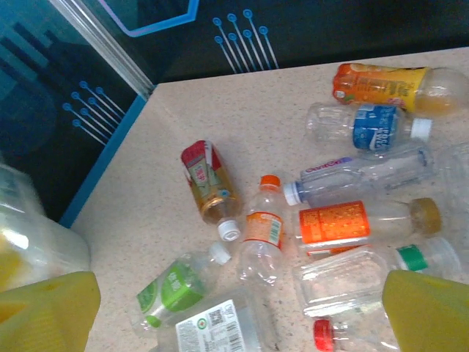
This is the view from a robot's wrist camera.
[request] To pass between the orange juice bottle at (217, 199) and the blue-labelled bottle at (375, 127) without going around either, which side of the orange juice bottle at (217, 199) should the fingers skim past, right or left?
[reply] Right
[request] A sideways reach starts at the orange juice bottle at (217, 199) and ends at the blue-labelled bottle at (375, 127). Which image direction is that, left or right?
[reply] Right
